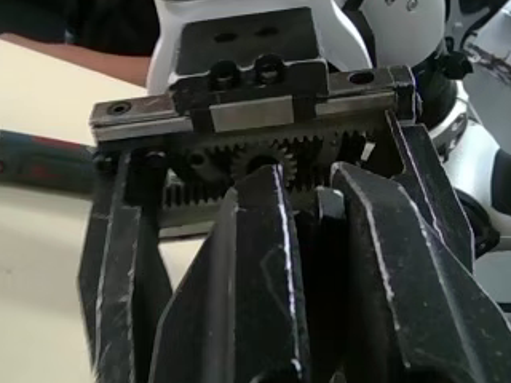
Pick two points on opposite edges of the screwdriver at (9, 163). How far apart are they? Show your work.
True size ≈ 3.5 cm
Edges: (7, 182), (15, 132)
Size in pixels = sqrt((15 - 7)^2 + (182 - 132)^2) = 51 px
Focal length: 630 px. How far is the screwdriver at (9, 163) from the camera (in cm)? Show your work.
Depth = focal length * true size / size in pixels = 630 * 3.5 / 51 = 43.2 cm
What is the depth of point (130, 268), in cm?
11.3
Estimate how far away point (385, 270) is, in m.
0.067
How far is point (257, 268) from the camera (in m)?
0.066
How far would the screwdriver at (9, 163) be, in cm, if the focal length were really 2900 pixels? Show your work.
Depth = focal length * true size / size in pixels = 2900 * 3.5 / 51 = 199.0 cm
